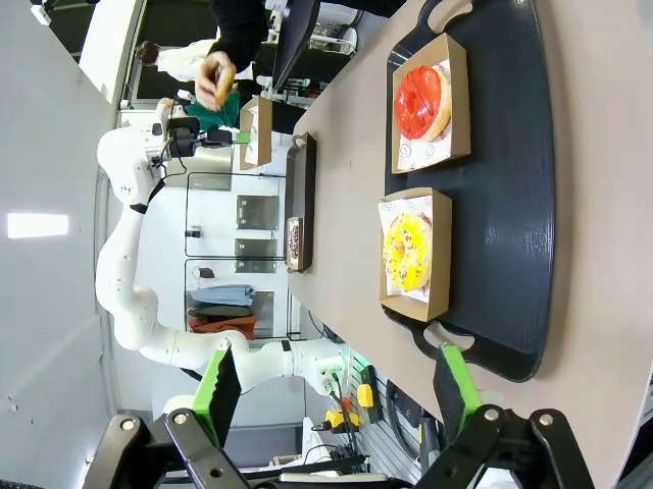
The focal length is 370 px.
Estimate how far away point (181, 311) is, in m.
4.067
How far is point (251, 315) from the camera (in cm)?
432.2
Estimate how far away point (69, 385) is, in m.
2.576
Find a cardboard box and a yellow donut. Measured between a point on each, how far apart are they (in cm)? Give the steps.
Cardboard box: at (422, 311), depth: about 39.2 cm
Yellow donut: at (406, 243), depth: about 41.8 cm
Gap in the image plane: about 7.5 cm
Depth gap = 41.8 - 39.2 = 2.6 cm
Straight-line distance = sqrt(gap in the image plane^2 + depth gap^2) = sqrt(7.5^2 + 2.6^2) = 7.9 cm
